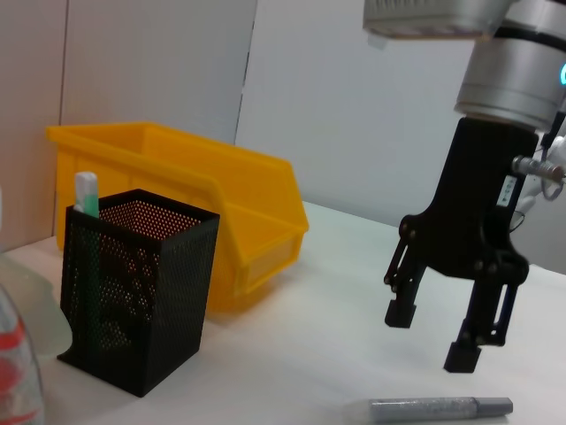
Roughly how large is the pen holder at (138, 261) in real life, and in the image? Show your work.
True size: about 13.5 cm
Opposite edges: (117, 386), (146, 192)
Size in pixels = sqrt((146 - 117)^2 + (386 - 192)^2) = 196 px
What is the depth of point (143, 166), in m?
0.451
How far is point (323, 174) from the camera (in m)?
0.885
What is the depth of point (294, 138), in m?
0.886
